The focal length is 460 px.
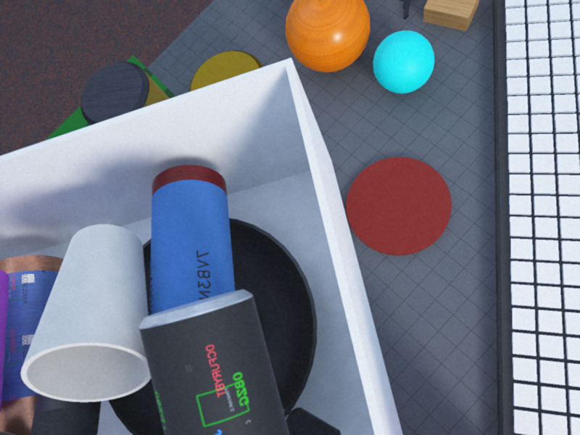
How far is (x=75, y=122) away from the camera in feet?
1.829

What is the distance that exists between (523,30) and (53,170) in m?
0.434

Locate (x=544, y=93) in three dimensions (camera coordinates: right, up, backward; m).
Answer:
(0.227, 0.111, -0.415)

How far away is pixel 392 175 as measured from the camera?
0.439 meters

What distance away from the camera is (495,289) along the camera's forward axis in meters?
0.393

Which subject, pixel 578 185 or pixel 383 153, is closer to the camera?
pixel 578 185

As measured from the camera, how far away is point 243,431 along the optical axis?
0.234 m

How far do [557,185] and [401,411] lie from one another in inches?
9.05

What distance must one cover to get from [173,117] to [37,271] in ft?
0.738

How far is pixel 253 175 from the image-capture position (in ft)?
1.468

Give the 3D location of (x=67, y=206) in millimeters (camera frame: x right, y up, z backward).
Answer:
(-205, 10, -429)

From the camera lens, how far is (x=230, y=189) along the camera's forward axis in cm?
46.6

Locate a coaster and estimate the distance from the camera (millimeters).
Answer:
(399, 206), 429 millimeters

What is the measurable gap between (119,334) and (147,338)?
0.147ft

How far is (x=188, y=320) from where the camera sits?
236 mm

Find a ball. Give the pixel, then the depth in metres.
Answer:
[403,61], 0.417 metres

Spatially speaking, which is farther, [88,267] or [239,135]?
[239,135]

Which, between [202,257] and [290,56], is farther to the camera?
[290,56]

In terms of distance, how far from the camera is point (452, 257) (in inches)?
16.10

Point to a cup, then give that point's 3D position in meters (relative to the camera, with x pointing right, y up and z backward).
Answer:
[93, 316], at (-0.119, -0.060, -0.281)
